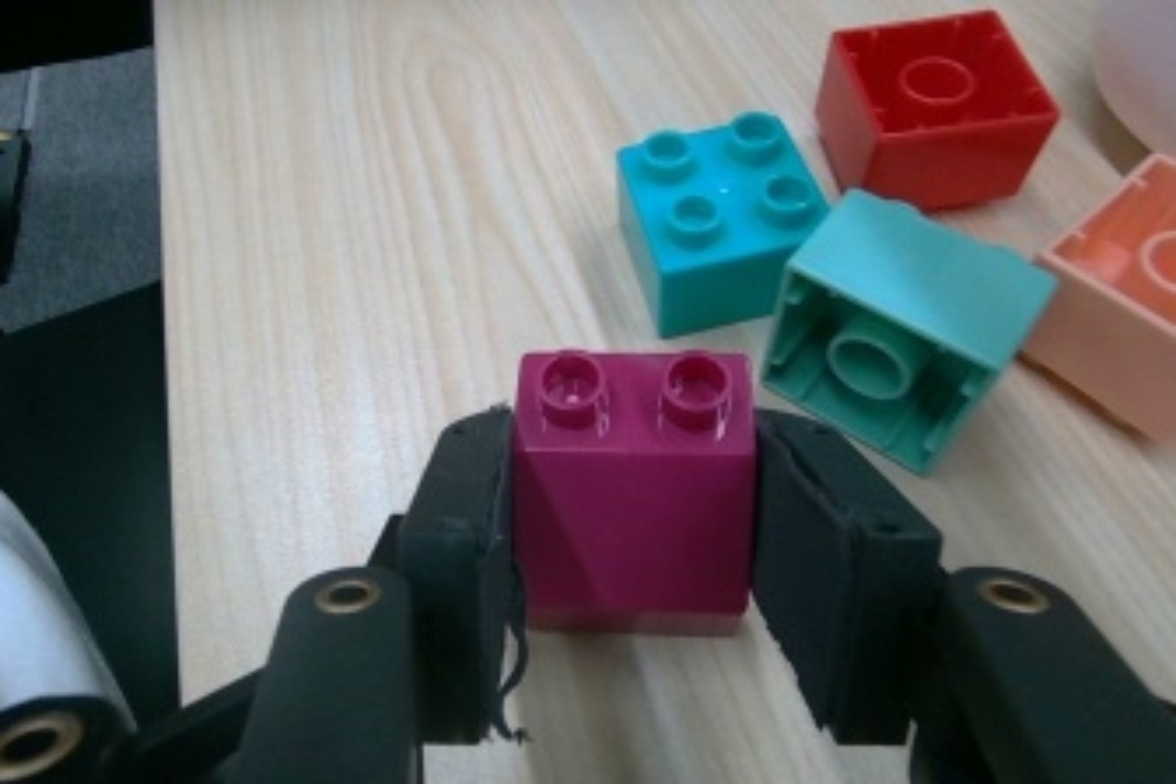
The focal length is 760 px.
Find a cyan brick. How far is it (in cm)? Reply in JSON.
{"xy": [719, 218], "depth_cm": 12.4}
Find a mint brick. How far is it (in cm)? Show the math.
Position in the image: (901, 323)
Endpoints: (789, 259), (994, 380)
Apparent span = √((994 − 789)² + (380 − 259)²) = 238 px
Actual span ≈ 3.1 cm
Depth = focal length × actual span / apparent span = 760 × 3.1 / 238 = 9.9 cm
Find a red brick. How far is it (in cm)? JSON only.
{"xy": [936, 110], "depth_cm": 13.6}
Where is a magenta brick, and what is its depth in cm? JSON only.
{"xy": [631, 488], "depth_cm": 9.0}
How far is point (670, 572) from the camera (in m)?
0.092
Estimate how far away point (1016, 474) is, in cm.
12.1
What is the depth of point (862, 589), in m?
0.070
